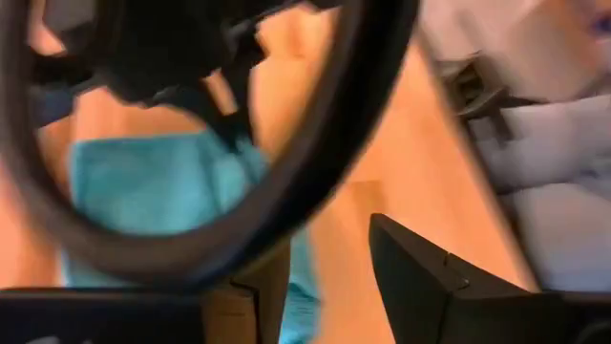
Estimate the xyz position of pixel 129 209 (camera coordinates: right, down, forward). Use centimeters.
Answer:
(-10.9, 2.1, 18.8)

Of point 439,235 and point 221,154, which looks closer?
point 221,154

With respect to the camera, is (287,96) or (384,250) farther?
(287,96)

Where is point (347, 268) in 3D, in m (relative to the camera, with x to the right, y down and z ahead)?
(0.029, 0.069, 0.227)

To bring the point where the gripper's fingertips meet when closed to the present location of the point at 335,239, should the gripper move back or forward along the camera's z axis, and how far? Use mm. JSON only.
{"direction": "forward", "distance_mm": 126}

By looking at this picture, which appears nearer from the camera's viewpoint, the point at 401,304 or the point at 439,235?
the point at 401,304

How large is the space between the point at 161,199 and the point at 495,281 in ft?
0.611

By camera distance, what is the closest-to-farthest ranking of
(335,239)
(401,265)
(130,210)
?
(401,265)
(130,210)
(335,239)

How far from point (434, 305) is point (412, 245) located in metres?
0.018

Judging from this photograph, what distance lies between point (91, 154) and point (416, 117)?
0.289 meters

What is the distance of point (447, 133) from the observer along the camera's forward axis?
329 mm

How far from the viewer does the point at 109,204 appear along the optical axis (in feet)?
0.610

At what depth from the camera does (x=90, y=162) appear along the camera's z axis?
18.9cm

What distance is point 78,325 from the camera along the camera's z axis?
0.035 metres

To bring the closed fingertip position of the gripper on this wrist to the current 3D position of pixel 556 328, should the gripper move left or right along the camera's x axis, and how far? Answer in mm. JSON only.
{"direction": "right", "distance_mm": 21}

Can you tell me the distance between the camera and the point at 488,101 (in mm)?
302

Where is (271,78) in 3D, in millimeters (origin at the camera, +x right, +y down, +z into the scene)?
(-34, -90, 291)

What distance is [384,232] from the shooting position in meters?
0.089

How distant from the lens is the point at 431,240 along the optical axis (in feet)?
0.861

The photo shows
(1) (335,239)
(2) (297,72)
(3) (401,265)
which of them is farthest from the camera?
(2) (297,72)

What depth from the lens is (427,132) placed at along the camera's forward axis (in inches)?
12.65

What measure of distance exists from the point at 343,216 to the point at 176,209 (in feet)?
0.406

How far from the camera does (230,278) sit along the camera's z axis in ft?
0.201

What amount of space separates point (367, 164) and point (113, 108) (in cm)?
20.7

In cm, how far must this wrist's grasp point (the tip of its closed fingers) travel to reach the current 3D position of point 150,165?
14.7

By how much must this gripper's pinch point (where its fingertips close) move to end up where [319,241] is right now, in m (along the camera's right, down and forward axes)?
(-0.002, 0.030, 0.121)

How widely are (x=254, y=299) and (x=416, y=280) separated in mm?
38
